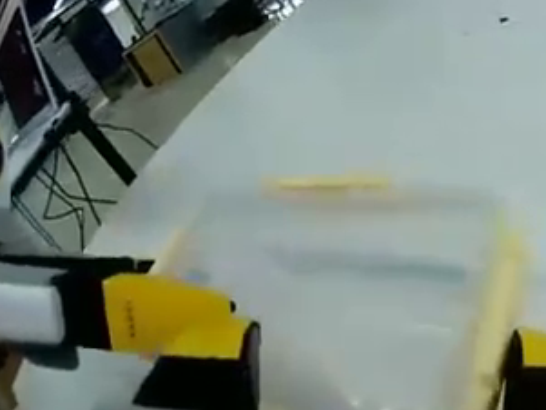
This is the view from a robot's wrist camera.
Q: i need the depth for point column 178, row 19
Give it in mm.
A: 4428
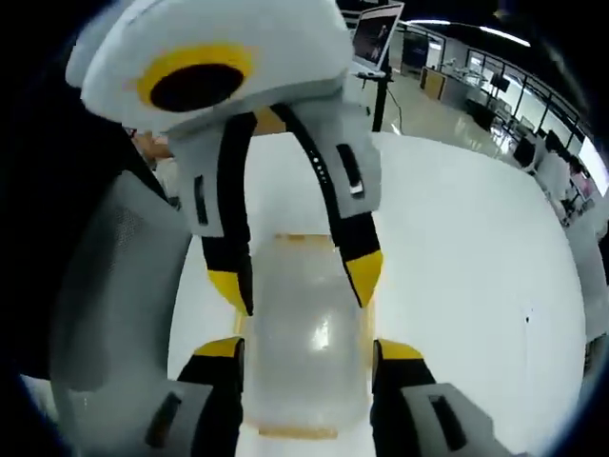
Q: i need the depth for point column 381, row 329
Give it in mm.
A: 208
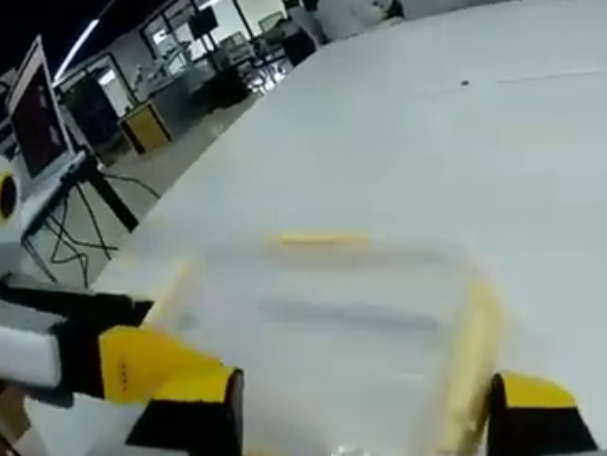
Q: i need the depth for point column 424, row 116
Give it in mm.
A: 384
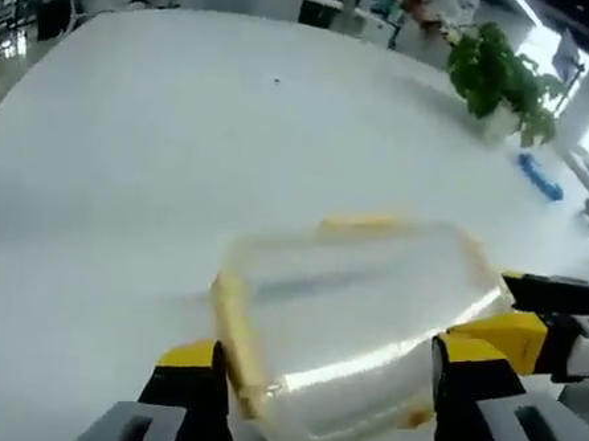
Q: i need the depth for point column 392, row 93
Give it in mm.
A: 562
